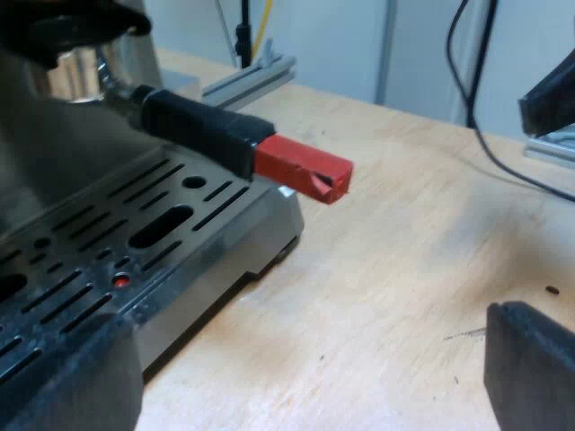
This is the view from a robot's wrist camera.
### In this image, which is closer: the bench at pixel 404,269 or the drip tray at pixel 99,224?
drip tray

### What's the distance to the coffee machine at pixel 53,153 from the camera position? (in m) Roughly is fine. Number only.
0.37

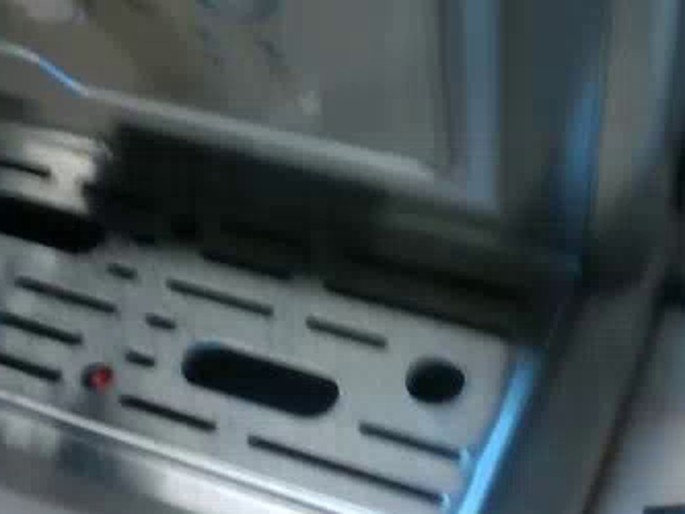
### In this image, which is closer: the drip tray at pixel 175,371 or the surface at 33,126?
drip tray at pixel 175,371

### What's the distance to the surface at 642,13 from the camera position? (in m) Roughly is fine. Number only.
0.34

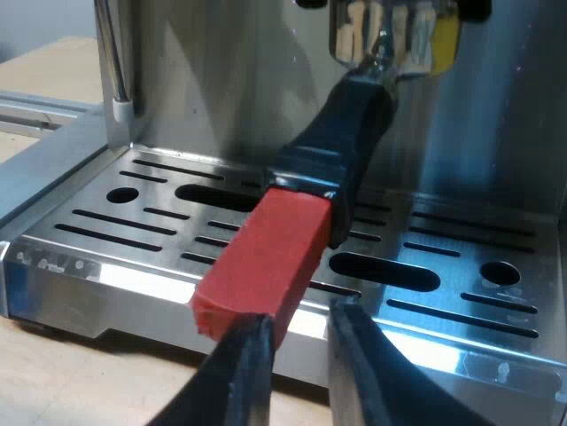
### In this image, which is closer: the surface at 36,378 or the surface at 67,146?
surface at 36,378

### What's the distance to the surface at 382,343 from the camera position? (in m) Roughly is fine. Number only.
0.09

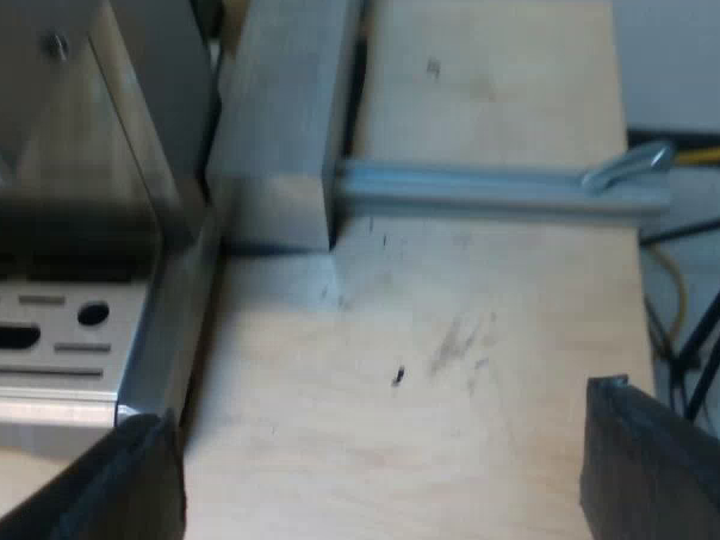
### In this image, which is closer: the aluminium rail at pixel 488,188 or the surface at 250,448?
surface at 250,448

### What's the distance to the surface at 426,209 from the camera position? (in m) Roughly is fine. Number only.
0.54

